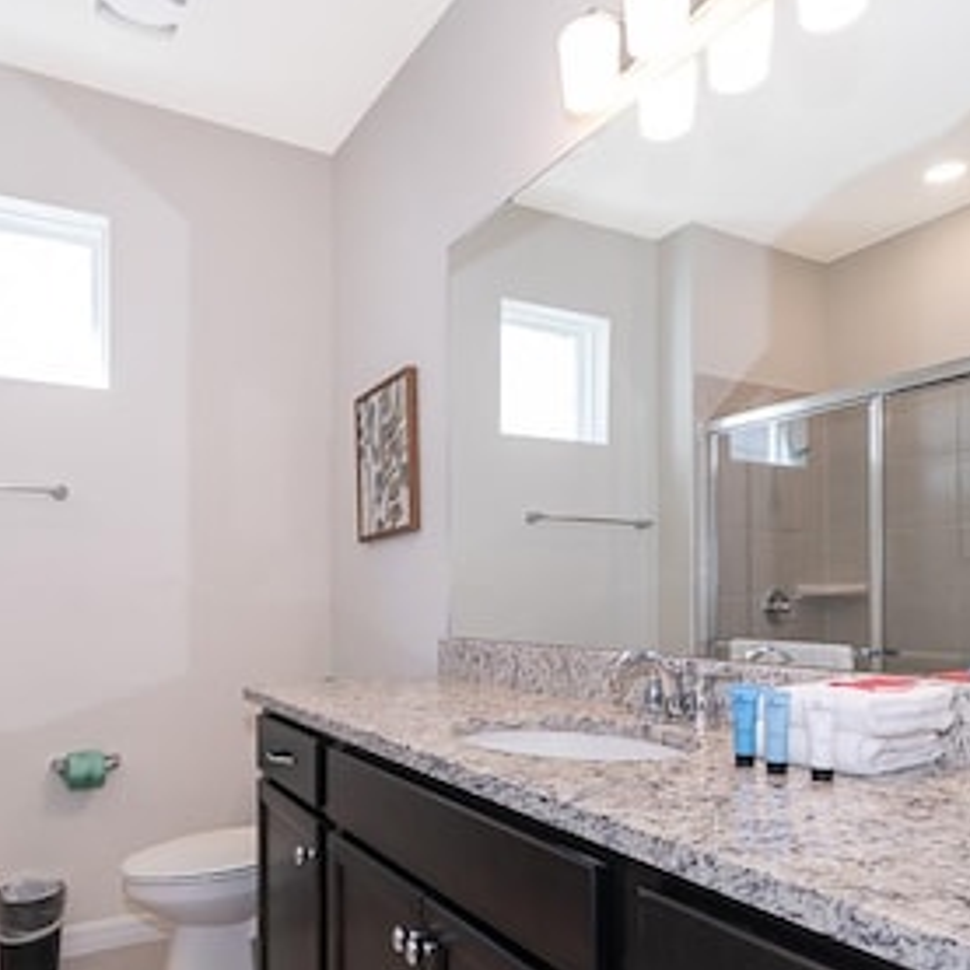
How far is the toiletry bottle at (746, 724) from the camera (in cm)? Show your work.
Edge pixels: (744, 682), (744, 767)
Real size ~ 10.6 cm
Apparent size = 767 - 682 = 85 px
Focal length ~ 780 px
Depth = focal length * real size / apparent size = 780 * 10.6 / 85 = 97.3 cm
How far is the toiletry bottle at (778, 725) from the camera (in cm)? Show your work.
Edge pixels: (777, 687), (774, 774)
Real size ~ 10.4 cm
Apparent size = sqrt((777 - 774)**2 + (774 - 687)**2) = 87 px
Depth = focal length * real size / apparent size = 780 * 10.4 / 87 = 93.2 cm
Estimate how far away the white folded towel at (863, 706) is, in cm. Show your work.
Edge pixels: (795, 706), (953, 706)
Real size ~ 18.5 cm
Apparent size = 953 - 795 = 158 px
Depth = focal length * real size / apparent size = 780 * 18.5 / 158 = 91.3 cm
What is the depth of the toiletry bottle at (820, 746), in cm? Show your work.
Edge pixels: (821, 699), (820, 782)
Real size ~ 9.7 cm
Apparent size = sqrt((821 - 820)**2 + (782 - 699)**2) = 83 px
Depth = focal length * real size / apparent size = 780 * 9.7 / 83 = 91.2 cm
